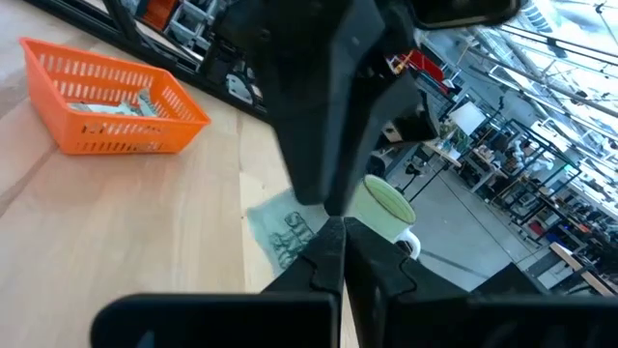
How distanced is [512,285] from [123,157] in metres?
2.642

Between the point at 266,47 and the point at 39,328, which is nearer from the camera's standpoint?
the point at 266,47

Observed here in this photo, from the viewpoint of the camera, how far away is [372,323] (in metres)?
0.071

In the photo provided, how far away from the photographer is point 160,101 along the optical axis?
1.324 ft

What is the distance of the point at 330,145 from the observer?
0.381 ft

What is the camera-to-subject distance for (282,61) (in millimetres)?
131

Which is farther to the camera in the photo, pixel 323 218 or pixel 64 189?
pixel 64 189

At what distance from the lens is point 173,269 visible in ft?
0.863

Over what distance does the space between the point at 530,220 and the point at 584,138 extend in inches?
52.18

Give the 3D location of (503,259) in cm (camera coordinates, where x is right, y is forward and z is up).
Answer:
(250.8, 404.8, -108.7)

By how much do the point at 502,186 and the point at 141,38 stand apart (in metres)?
5.419

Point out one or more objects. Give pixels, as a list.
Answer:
- sachet (308, 240)

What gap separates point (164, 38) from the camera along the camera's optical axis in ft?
2.117

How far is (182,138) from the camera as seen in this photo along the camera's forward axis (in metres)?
0.364

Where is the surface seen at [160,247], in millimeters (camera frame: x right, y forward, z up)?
(-131, 271, -63)

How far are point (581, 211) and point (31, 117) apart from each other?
18.282ft

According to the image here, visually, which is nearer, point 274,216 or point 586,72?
point 274,216

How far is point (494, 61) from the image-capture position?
4.602 m
